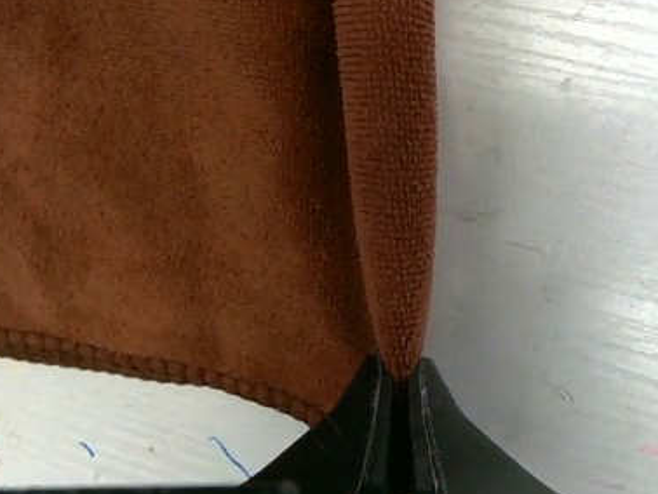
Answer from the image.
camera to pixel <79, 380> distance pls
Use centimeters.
around 18.9 cm
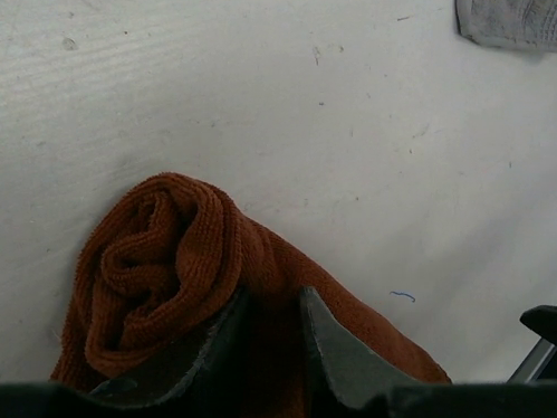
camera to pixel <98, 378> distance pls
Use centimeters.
around 12.7 cm
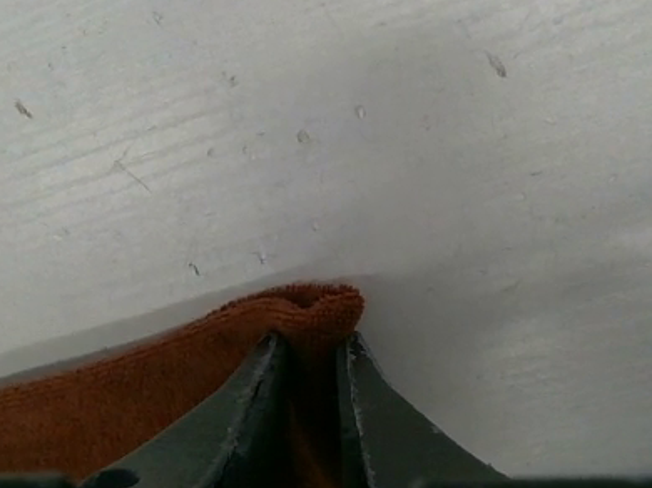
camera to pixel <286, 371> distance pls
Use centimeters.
around 12.7 cm
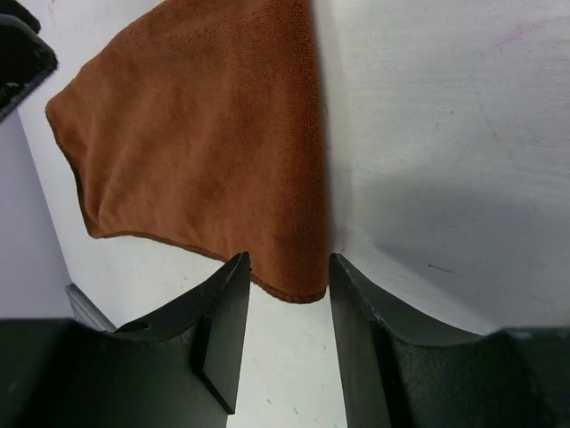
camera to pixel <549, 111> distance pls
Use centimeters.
around 10.1 cm
